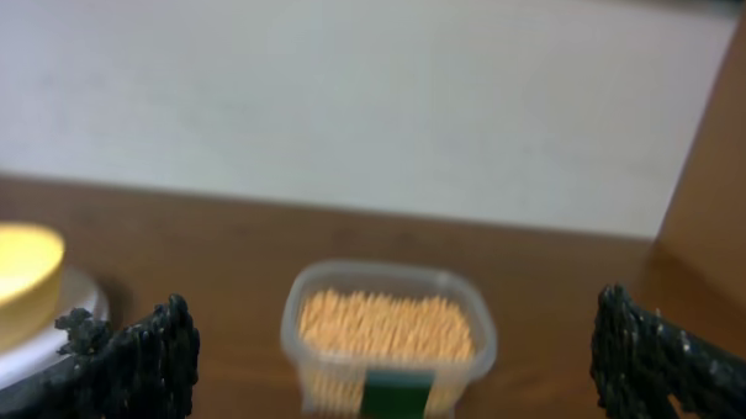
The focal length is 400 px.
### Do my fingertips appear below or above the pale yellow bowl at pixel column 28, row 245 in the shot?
below

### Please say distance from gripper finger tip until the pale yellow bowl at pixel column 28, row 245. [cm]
36.0 cm

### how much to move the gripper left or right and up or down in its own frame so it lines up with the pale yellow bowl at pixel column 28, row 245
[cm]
28.6 cm left and 9.7 cm down

